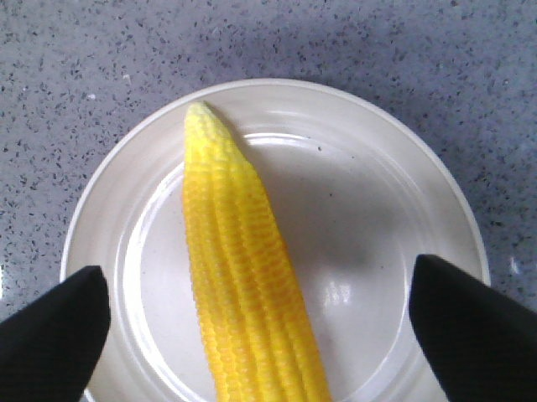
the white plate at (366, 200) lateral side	right
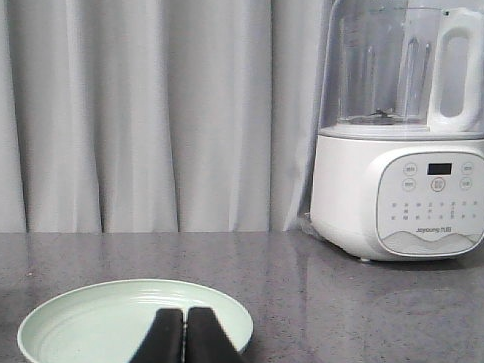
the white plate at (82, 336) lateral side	left
